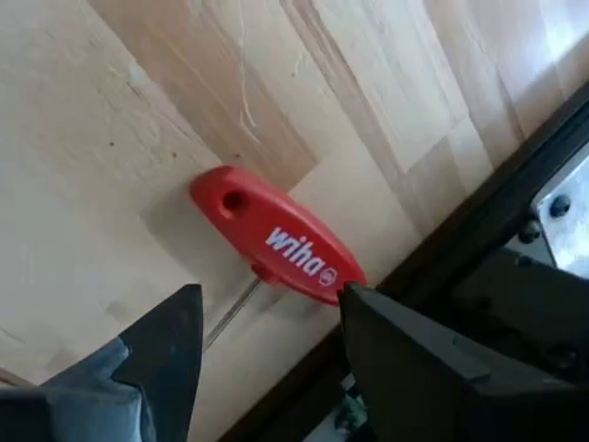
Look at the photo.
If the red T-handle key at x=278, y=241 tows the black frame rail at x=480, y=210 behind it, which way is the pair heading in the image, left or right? Left
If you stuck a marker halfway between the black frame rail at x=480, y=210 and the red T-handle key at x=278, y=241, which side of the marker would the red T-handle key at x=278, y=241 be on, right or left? Left
